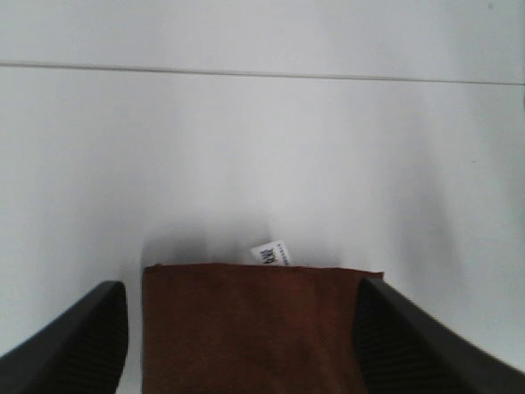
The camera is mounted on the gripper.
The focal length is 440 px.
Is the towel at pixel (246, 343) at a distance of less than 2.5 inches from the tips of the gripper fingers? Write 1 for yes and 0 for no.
0
